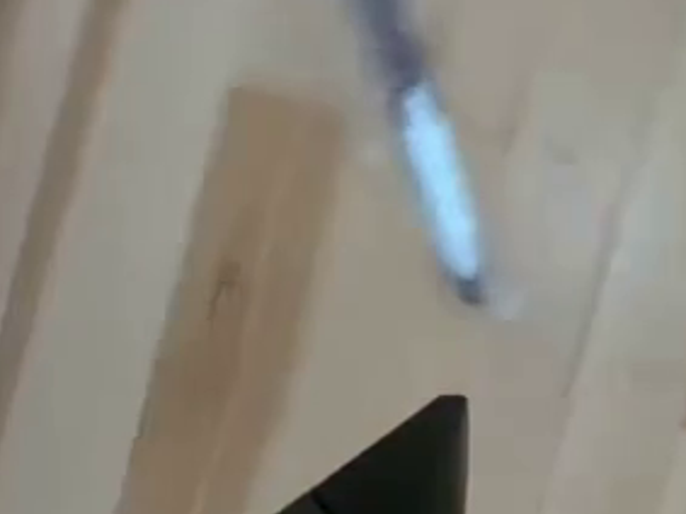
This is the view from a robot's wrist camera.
depth from camera for the point at (665, 153)
Measure in millimetres. Number only.

255

So is the point at (662, 340) further from the camera than 500 mm, would you say?

No.

Find out if the point at (427, 13) is farther than 130 mm from the camera

Yes.

The point at (636, 122) is how far from the camera (millimetres)? Number only.

254

Range to the point at (427, 250) (millimetres)? Number only.

254

Distance of the point at (207, 117) from the lens (millimetres)? Number only.

252

Is the point at (612, 219) out past 100 mm from the camera?

Yes.

